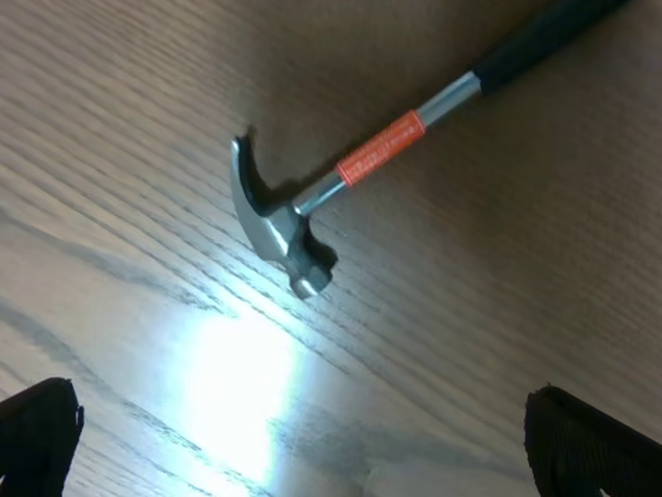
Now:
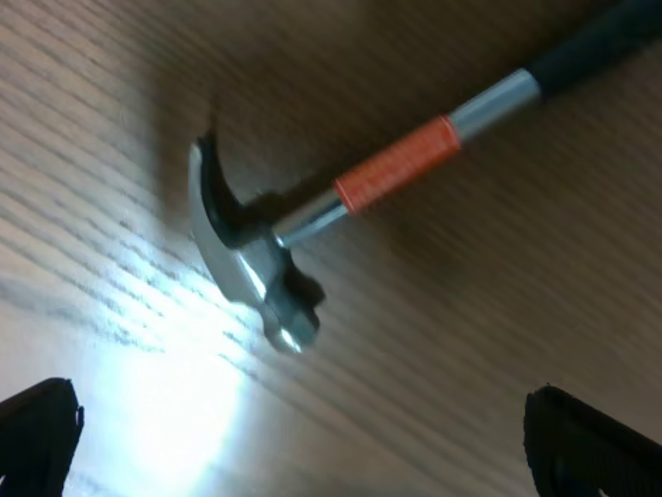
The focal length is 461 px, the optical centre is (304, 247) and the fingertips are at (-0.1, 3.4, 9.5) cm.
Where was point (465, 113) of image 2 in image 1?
[427, 106]
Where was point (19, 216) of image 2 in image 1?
[115, 207]
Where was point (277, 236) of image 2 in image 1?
[295, 206]
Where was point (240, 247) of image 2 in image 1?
[269, 215]
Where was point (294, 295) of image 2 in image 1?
[311, 254]
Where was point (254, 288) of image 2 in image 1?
[279, 245]
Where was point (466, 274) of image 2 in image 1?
[449, 236]
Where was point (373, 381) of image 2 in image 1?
[381, 332]
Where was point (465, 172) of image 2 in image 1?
[438, 154]
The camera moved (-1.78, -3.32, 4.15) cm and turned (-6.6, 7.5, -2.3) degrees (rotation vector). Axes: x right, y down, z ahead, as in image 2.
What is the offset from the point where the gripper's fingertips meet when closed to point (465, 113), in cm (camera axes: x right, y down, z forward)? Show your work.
Same point in image 1: (427, 106)
Lens distortion: small
With the camera's turn undone = (427, 106) rotated by (6.6, -7.5, 2.3) degrees = (375, 54)
Disparity in x = 375 - 465 = -90 px
Pixels from centre = 375 - 304 = 71 px
Depth = (focal length * move right - pixels from centre * move ahead) / disparity = (461 * (-1.78) - 71 * 4.15) / (-90) = (-820.58 - 294.65) / (-90) = -1115.23 / (-90) = 12.4 cm
Right of the camera = (x - centre x) * depth / focal length = (465 - 304) * 12.4 / 461 = 4.3 cm
Down from the camera = (y - centre y) * depth / focal length = (113 - 247) * 12.4 / 461 = -3.6 cm
Offset = (right, down, depth) - fingertips = (4.3, -3.6, 12.4) - (-0.1, 3.4, 9.5) = (4.4, -7.0, 2.9) cm
If I closed now, would that point be between the fingertips? no
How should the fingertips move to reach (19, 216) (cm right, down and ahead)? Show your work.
Same point in image 1: (115, 207)
Lens distortion: small
With the camera's turn undone = (115, 207) rotated by (6.6, -7.5, 2.3) degrees = (39, 139)
Disparity in y = 139 - 216 = -77 px
Pixels from centre = 139 - 247 = -108 px
Depth = (focal length * move down - pixels from centre * move ahead) / disparity = (461 * (-3.32) - (-108) * 4.15) / (-77) = (-1530.52 - (-448.2)) / (-77) = -1082.32 / (-77) = 14.1 cm
Right of the camera: about -8.9 cm
Down from the camera: about -0.9 cm
Offset = (right, down, depth) - fingertips = (-8.9, -0.9, 14.1) - (-0.1, 3.4, 9.5) = (-8.8, -4.3, 4.6) cm
If I closed now, would that point be between the fingertips? no
